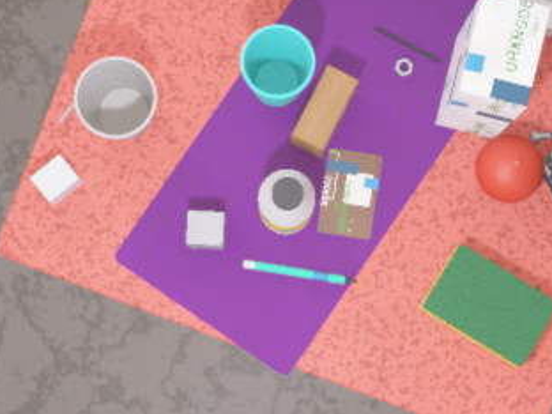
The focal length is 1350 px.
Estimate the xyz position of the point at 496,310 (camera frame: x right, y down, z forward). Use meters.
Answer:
(0.215, 0.101, 1.315)

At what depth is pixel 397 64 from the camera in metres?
1.37

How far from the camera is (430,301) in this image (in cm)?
131.6

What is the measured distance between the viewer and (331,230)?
1.36m

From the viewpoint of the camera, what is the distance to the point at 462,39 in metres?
1.30

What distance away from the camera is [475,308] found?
51.79 inches

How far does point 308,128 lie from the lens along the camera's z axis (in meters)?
1.32

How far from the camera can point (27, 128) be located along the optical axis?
2.31 m

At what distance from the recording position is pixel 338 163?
136.5 centimetres

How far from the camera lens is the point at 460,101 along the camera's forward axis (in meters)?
1.24
